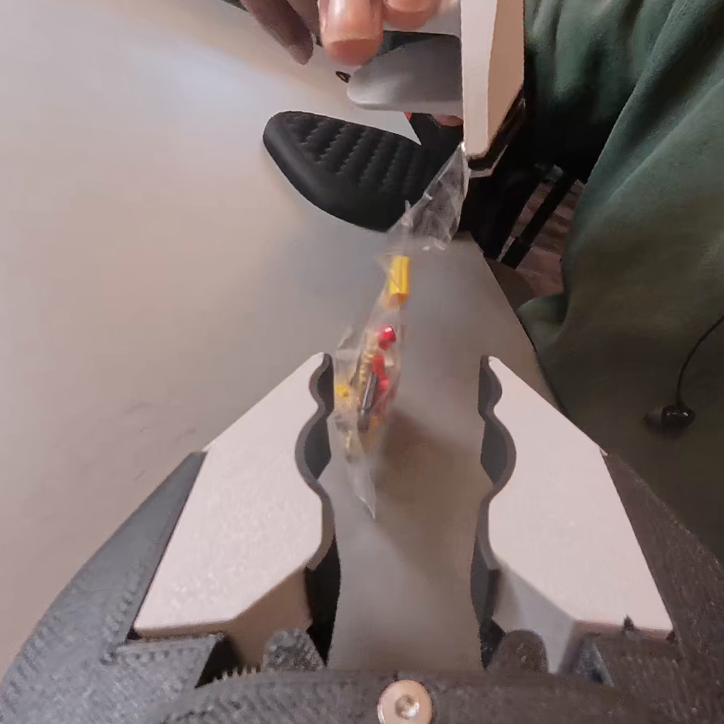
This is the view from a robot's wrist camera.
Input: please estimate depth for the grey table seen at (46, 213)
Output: Close to 23.3 cm.
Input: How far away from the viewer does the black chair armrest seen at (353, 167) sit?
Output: About 35.9 cm from the camera.
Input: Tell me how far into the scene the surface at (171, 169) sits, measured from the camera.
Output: Maybe 29.7 cm.
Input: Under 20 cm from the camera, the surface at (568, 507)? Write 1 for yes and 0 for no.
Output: 1
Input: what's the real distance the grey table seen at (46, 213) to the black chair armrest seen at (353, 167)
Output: 20.4 cm or so.
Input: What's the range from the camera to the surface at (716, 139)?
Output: About 24.6 cm.
